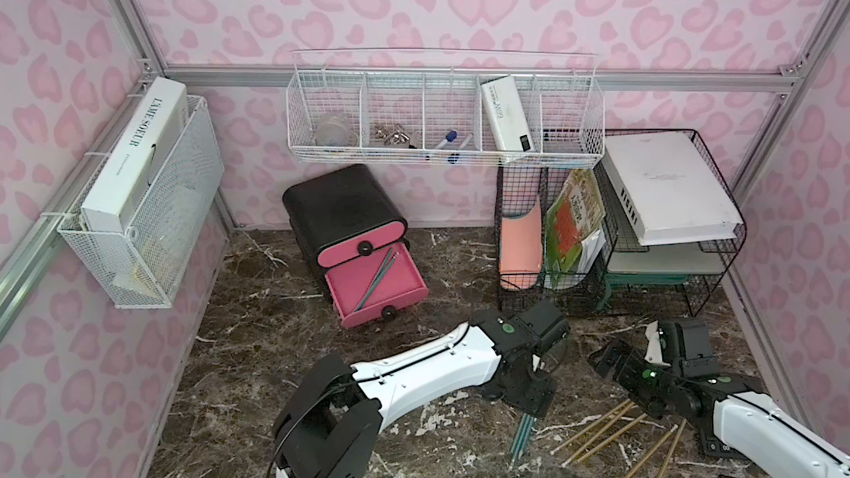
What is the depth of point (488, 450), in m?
0.89
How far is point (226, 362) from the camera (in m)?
1.00
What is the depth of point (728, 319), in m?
1.06
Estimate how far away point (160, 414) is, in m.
0.99
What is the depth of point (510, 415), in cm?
93.3
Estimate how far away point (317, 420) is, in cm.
52.9
